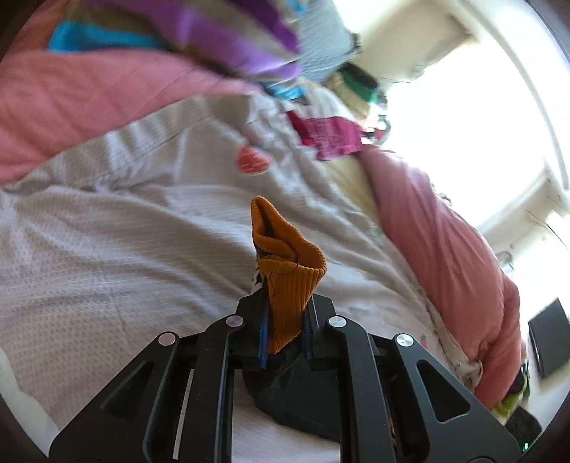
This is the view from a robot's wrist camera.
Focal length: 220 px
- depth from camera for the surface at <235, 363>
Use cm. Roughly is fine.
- About 7 cm.
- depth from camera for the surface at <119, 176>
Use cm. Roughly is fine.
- About 16 cm.
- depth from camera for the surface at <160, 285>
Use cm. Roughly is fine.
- About 15 cm.
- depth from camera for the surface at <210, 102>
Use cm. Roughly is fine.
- About 23 cm.
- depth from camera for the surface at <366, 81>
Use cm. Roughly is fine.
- About 135 cm.
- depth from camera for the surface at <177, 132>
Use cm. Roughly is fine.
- About 20 cm.
